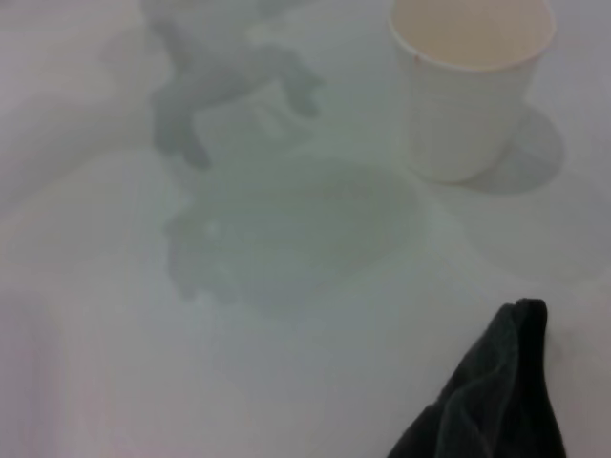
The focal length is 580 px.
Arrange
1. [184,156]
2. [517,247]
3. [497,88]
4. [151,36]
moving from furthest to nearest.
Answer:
[151,36], [184,156], [517,247], [497,88]

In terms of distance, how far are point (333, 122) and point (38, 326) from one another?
0.649ft

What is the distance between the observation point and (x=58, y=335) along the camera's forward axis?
0.901ft

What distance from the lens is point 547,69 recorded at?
376 millimetres

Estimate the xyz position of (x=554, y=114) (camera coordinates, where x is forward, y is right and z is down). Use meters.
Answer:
(0.351, 0.146, -0.070)

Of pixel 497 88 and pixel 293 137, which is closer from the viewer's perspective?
pixel 497 88

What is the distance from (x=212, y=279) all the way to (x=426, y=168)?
0.423ft

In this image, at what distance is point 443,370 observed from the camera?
25.3cm

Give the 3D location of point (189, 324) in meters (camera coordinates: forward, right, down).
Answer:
(0.274, -0.058, 0.045)

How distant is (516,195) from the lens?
12.31 inches

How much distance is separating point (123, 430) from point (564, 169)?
10.25 inches

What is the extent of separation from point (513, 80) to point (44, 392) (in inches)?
9.58

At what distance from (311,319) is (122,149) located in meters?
0.164

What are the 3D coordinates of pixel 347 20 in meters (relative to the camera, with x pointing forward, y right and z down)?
(0.417, 0.026, -0.151)

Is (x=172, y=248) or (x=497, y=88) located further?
(x=172, y=248)

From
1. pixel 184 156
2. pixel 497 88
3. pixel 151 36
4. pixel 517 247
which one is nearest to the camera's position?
pixel 497 88

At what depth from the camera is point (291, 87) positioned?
377 millimetres

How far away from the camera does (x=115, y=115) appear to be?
1.206 feet

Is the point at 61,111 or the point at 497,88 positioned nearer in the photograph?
the point at 497,88

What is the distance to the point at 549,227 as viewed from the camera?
0.973 ft

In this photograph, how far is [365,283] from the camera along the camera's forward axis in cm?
28.2

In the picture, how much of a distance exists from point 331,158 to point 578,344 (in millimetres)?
161

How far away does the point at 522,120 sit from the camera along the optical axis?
0.349 m
